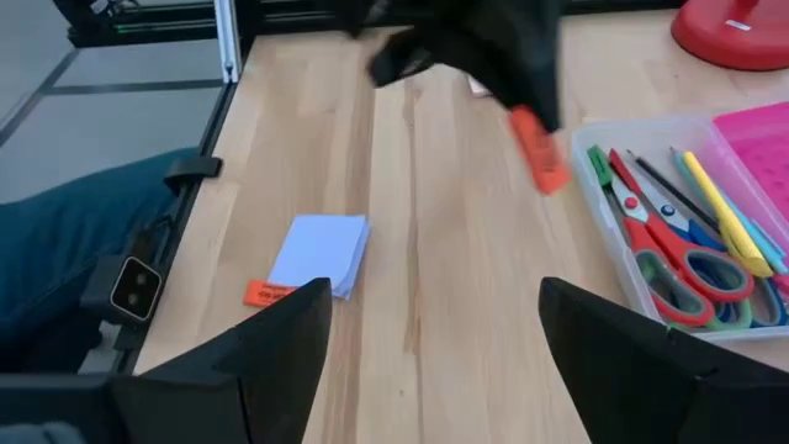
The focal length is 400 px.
**Would nudging the eraser @ <540, 151> a little to the left in the camera's view make the gap between the eraser @ <540, 151> and the gripper larger or smaller?**
smaller

**For someone standing behind the camera and facing the same way, is the eraser @ <540, 151> to their right or left of the yellow pencil @ <723, 212>?**
left

**Suppose the picture were reflected as in a mirror. Where would the yellow pencil @ <723, 212> sit relative to the gripper, left or right?**
left

